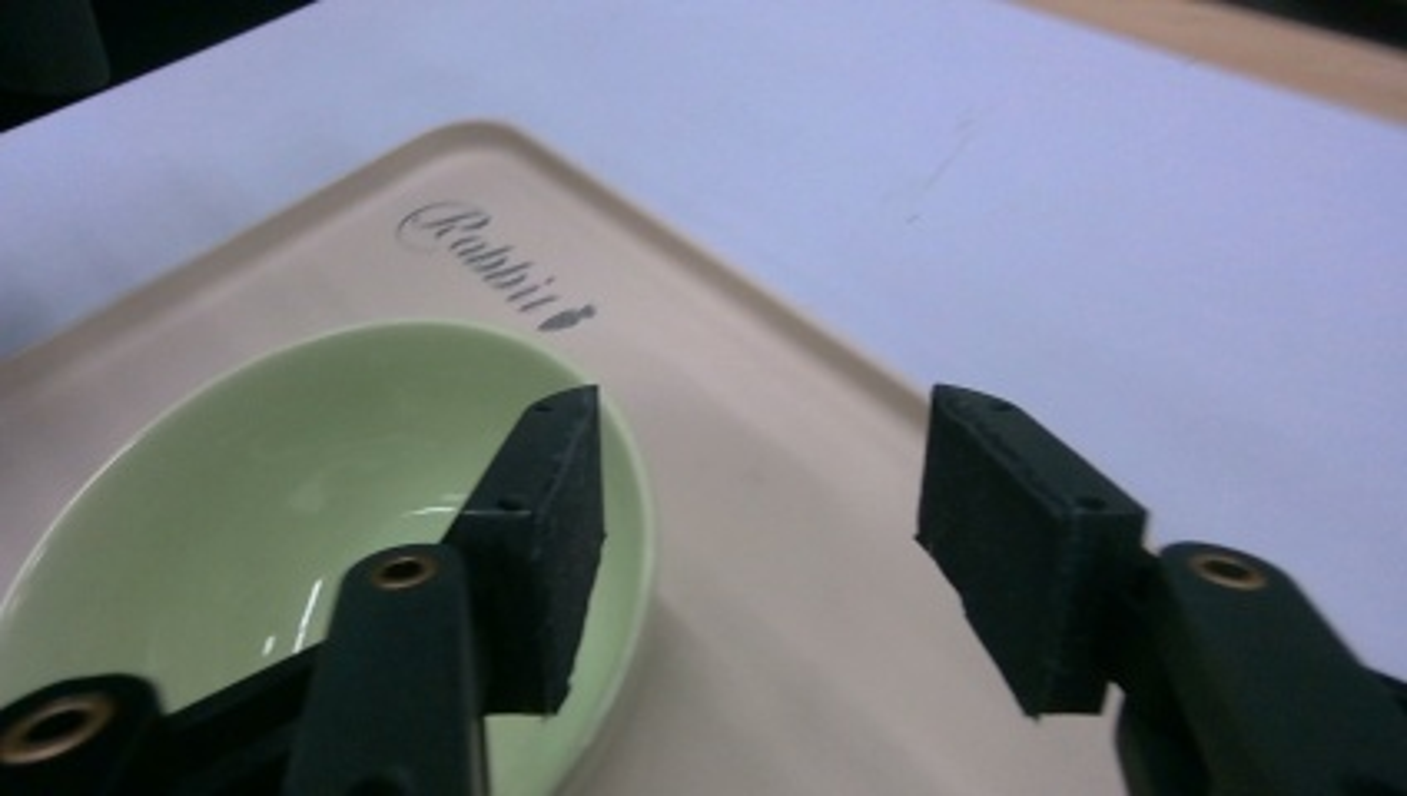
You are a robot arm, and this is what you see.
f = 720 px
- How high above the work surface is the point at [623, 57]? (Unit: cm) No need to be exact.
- 0 cm
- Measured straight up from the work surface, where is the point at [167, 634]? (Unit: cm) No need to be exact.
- 3 cm
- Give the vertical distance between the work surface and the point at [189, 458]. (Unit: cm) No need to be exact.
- 5 cm
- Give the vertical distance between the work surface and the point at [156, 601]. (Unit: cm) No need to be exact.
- 3 cm
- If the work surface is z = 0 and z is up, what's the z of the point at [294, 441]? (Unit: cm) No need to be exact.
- 4 cm
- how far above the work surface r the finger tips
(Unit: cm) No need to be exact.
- 9 cm
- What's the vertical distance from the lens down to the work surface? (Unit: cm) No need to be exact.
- 18 cm
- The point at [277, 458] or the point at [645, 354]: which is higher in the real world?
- The point at [277, 458]
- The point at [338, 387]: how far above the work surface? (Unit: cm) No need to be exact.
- 5 cm
